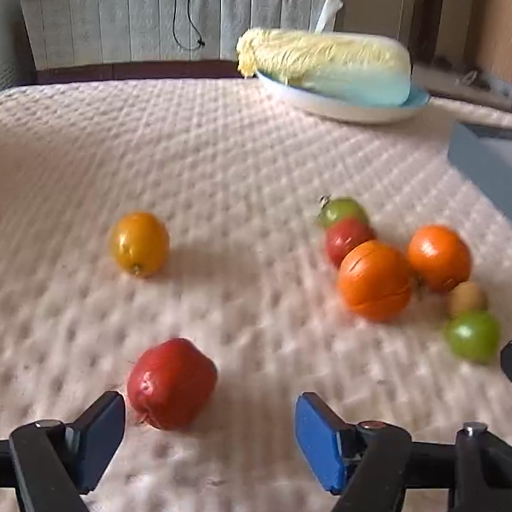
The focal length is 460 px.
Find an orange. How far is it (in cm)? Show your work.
Location: (375, 276)
Opposite edges: (360, 315), (390, 246)
Size in the image = √((390 - 360)² + (315 - 246)²) = 75 px
Actual size ≈ 3.7 cm
Depth = focal length · actual size / size in the image = 460 · 3.7 / 75 = 22.7 cm
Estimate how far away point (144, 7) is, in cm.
147.9
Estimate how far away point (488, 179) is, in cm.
33.1
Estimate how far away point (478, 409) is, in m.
0.185
